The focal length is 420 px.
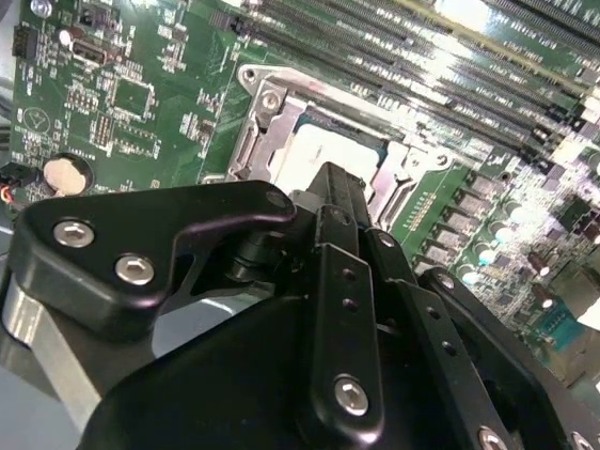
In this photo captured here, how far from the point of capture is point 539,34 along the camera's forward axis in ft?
0.544

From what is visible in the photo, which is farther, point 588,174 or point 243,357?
point 588,174

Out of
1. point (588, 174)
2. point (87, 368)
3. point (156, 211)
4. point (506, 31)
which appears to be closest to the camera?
point (87, 368)

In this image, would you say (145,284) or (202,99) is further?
(202,99)

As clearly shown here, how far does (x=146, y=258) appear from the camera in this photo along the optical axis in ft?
0.247

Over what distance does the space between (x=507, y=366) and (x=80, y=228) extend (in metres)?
0.096

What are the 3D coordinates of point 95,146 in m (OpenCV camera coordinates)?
(-0.098, -0.038, 0.203)

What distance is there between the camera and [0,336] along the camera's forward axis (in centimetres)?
7.9

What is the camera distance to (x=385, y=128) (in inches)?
7.36

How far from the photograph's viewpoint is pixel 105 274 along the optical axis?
0.225 ft

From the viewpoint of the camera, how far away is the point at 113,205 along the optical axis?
0.271ft

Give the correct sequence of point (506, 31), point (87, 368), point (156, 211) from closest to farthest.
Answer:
point (87, 368), point (156, 211), point (506, 31)

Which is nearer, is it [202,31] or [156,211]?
[156,211]

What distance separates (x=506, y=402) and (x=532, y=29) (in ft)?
0.476

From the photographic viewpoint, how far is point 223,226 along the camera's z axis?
0.096 metres

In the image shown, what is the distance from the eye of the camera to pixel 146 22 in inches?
6.81

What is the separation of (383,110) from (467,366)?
128 mm

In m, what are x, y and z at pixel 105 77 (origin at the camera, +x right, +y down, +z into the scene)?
(-0.086, -0.065, 0.185)

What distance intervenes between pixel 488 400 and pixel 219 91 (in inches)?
6.23

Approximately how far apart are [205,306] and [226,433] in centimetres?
18.1

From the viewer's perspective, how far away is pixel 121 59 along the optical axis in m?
0.181

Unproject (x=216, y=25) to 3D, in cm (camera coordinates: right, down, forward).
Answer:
(-3.1, -7.4, 15.5)

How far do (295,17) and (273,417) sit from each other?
0.151m
